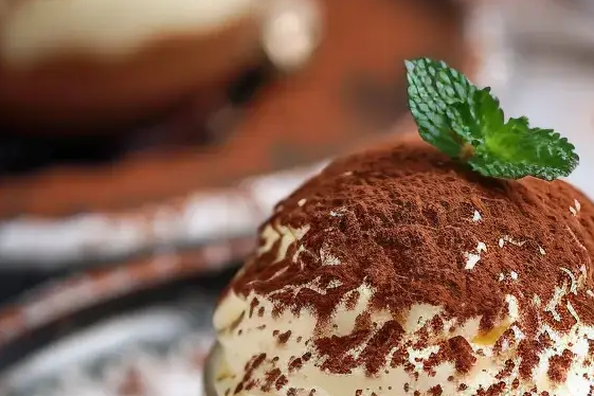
What's the range from the camera to the mint sprig?
[A] 59.4 cm
[B] 41.1 cm
[B]
So how far away from us is the tiramisu dessert @ x=441, y=384 in this picture?
[A] 53.9 cm
[B] 38.4 cm
[B]
Which sits in front relative to the camera, point x=156, y=371 or point x=573, y=356?
[A] point x=156, y=371
[B] point x=573, y=356
[B]
Camera distance of point x=86, y=315?
[A] 48.9 cm
[B] 228.7 cm
[C] 136.8 cm
[D] 81.8 cm
[A]
Would you say point x=120, y=307 sits under 70 cm away from the camera?
[A] Yes
[B] No
[A]
Roughly how far is the tiramisu dessert @ x=441, y=384 from the mint sprig @ x=480, y=127 in the actual scene?
[A] 5.4 cm
[B] 2.6 cm
[C] 1.2 cm
[D] 0.6 cm
[A]
